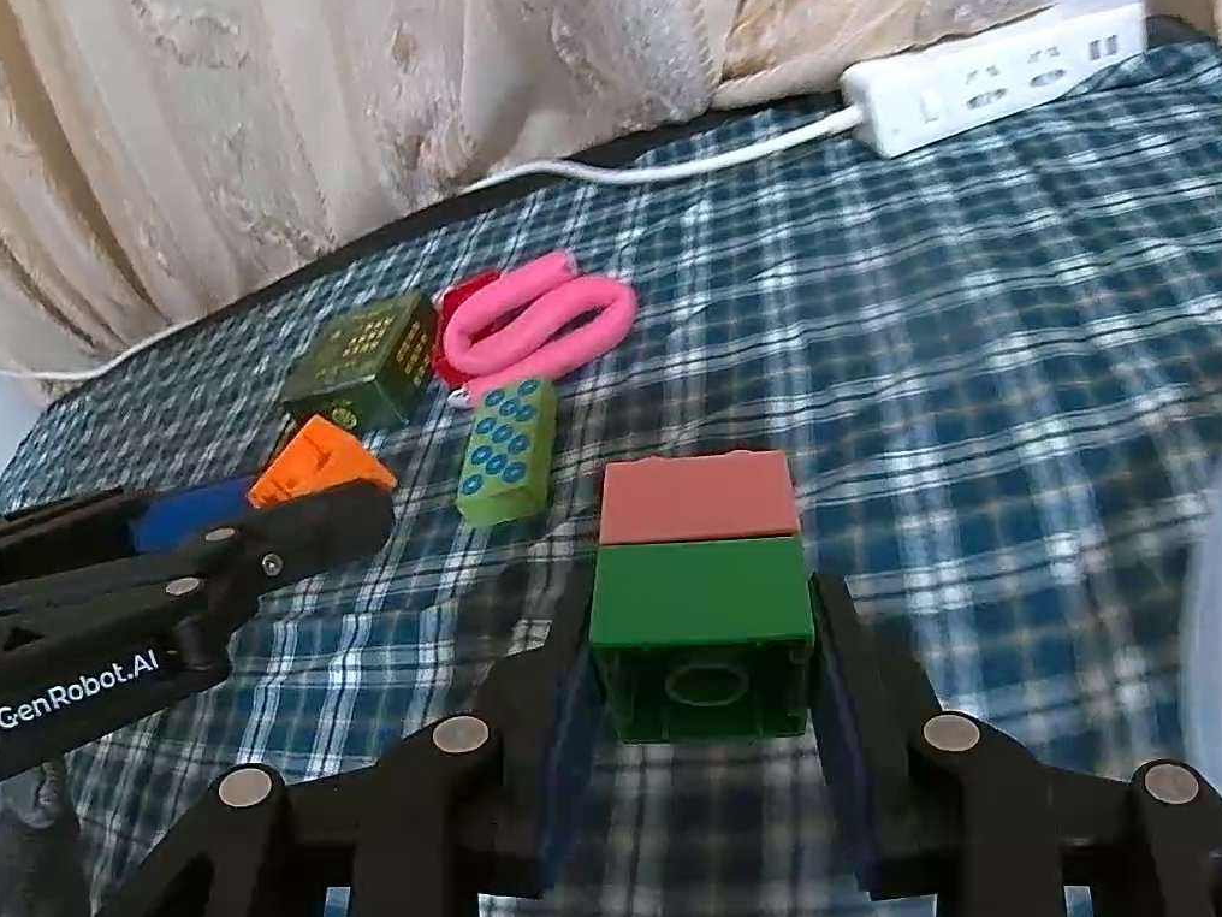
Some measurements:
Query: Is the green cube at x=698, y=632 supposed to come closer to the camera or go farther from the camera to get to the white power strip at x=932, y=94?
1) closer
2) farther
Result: 2)
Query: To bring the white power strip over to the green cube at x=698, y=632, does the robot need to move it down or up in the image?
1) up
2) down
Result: 2)
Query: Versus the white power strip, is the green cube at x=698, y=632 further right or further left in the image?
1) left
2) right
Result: 1)
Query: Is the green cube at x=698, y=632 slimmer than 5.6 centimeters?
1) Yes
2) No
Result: 1)
